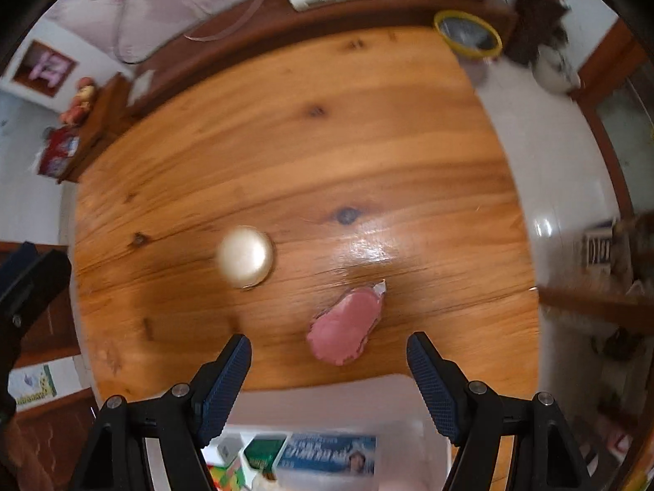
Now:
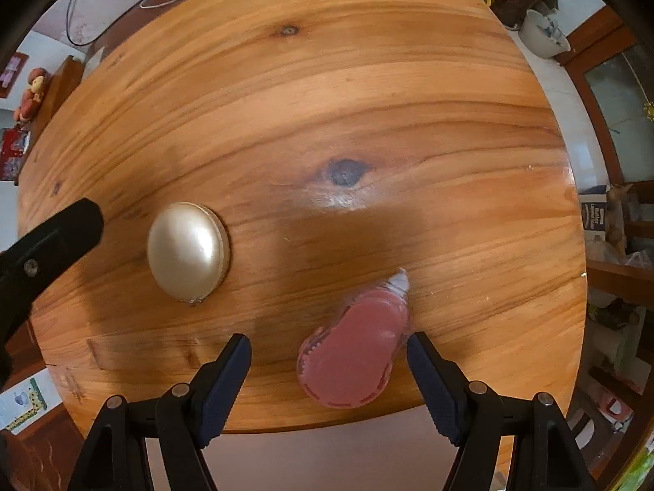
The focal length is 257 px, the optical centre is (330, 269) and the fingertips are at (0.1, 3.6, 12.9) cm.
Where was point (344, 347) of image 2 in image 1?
[337, 321]
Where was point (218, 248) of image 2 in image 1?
[267, 256]
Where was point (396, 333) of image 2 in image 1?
[371, 317]
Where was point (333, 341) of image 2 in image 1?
[330, 320]
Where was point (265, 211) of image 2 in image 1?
[297, 236]
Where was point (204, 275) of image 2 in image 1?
[257, 272]
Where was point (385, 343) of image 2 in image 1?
[363, 323]
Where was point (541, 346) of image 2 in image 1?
[491, 342]
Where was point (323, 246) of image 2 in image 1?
[331, 260]
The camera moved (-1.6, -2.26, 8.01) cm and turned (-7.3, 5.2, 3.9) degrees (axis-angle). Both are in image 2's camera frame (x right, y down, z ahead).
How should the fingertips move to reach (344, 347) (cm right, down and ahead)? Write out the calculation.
In image 1: (337, 321)
Lens distortion: small
Without the rotation = (337, 321) rotated by (7.3, -5.2, -3.9) degrees = (316, 288)
Shift in y = 288 - 347 = -59 px
Pixels from centre = 288 - 269 = 19 px
Depth = (focal length × move down - pixels from centre × move ahead) / shift = (257 × (-2.26) - 19 × 8.01) / (-59) = (-580.82 - 152.19) / (-59) = -733.01 / (-59) = 12.4 cm
Right of the camera = (x - centre x) × depth / focal length = (344 - 330) × 12.4 / 257 = 0.7 cm
Down from the camera = (y - centre y) × depth / focal length = (347 - 269) × 12.4 / 257 = 3.8 cm
Offset = (right, down, depth) - fingertips = (0.7, 3.8, 12.4) - (0.1, 3.6, 12.9) = (0.6, 0.2, -0.5) cm
Would closing now pinch that exact spot? yes
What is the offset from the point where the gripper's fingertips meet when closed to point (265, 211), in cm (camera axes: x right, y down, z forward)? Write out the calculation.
In image 1: (297, 236)
Lens distortion: small
Without the rotation = (297, 236) rotated by (7.3, -5.2, -3.9) degrees = (268, 204)
Shift in y = 204 - 211 = -7 px, too small to triangulate
Depth by eye ≈ 12.6 cm
Right of the camera = (x - centre x) × depth / focal length = (265 - 330) × 12.6 / 257 = -3.2 cm
Down from the camera = (y - centre y) × depth / focal length = (211 - 269) × 12.6 / 257 = -2.8 cm
Offset = (right, down, depth) - fingertips = (-3.2, -2.8, 12.6) - (0.1, 3.6, 12.9) = (-3.3, -6.4, -0.3) cm
Would closing now pinch that exact spot? no
